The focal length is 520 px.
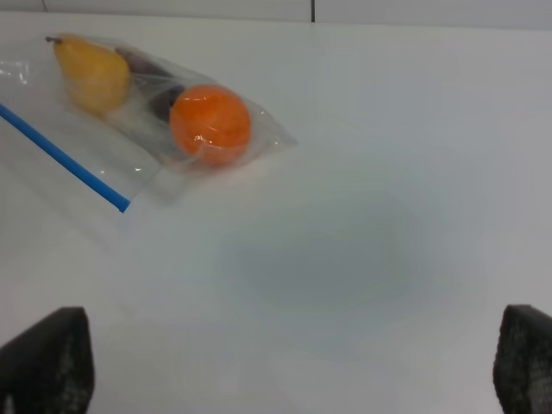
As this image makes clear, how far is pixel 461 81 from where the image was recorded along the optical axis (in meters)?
0.57

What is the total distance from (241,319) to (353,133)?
238mm

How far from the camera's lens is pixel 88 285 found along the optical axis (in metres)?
0.42

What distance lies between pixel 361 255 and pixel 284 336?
9.5 cm

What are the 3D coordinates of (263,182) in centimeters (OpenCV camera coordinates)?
(-1.0, -2.6, 48.7)

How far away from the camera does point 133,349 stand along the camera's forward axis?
0.38 meters

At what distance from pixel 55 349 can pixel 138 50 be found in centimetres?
59.3

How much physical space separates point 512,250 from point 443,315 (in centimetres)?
9.3

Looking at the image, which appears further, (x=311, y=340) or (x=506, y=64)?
(x=506, y=64)

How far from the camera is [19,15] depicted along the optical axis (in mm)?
722

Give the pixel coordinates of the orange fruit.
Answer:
(209, 122)

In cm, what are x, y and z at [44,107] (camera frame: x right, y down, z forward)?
(-25.7, -11.5, 58.7)

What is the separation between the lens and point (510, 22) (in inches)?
24.60

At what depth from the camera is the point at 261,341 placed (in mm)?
372

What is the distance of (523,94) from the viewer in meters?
0.55

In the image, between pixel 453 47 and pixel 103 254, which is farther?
pixel 453 47

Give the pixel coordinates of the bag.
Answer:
(147,111)

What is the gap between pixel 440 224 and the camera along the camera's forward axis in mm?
444
